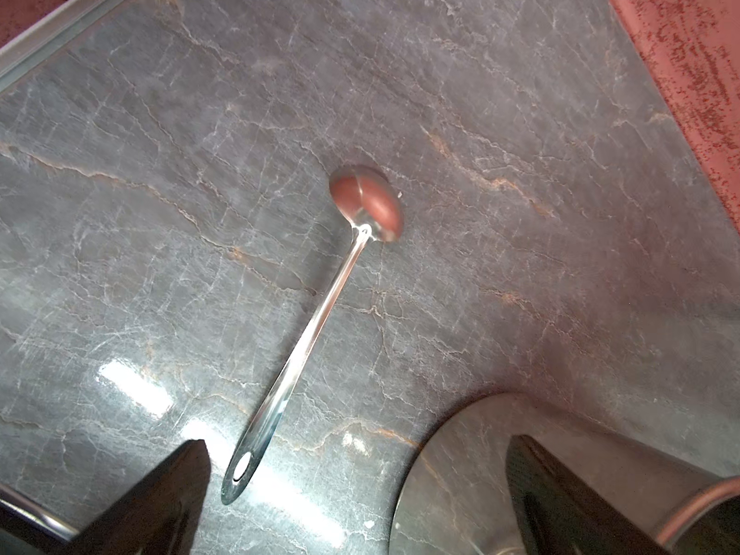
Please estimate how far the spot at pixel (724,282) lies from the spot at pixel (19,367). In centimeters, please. Just about 79.3cm.
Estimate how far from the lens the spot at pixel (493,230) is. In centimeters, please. About 32.7cm.
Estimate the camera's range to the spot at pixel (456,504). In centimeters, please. I'd say 23.5cm.
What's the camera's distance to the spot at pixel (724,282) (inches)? Somewhere near 18.6in.
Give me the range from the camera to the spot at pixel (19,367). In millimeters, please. It's 195mm away.
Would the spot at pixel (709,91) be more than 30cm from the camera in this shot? yes
